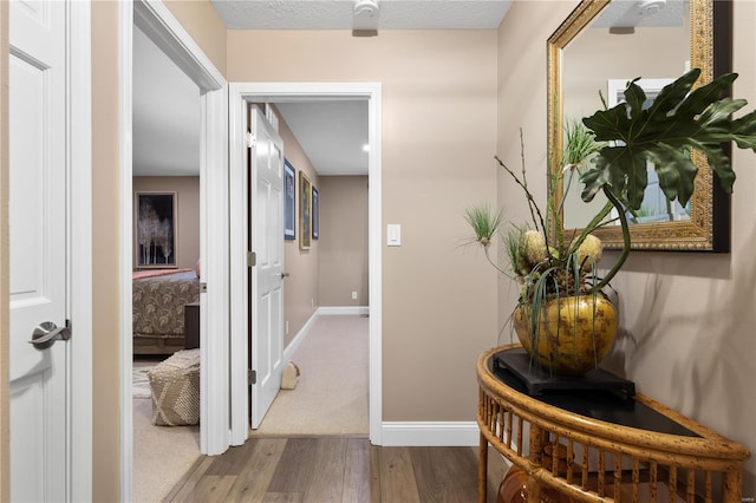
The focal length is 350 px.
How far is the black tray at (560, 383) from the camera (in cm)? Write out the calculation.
Opposite edges: (493, 360), (634, 396)
Real size ≈ 38.4 cm
Size in pixels = √((634 − 493)² + (396 − 360)²) = 146 px
Depth = focal length × real size ÷ size in pixels = 350 × 38.4 ÷ 146 = 92.1 cm
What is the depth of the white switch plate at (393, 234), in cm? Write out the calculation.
Opposite edges: (393, 223), (393, 246)
Real size ≈ 13.4 cm
Size in pixels = 246 − 223 = 23 px
Depth = focal length × real size ÷ size in pixels = 350 × 13.4 ÷ 23 = 203.9 cm
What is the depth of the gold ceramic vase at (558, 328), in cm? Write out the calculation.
Opposite edges: (513, 326), (618, 326)
Real size ≈ 27.2 cm
Size in pixels = 618 − 513 = 105 px
Depth = focal length × real size ÷ size in pixels = 350 × 27.2 ÷ 105 = 90.7 cm
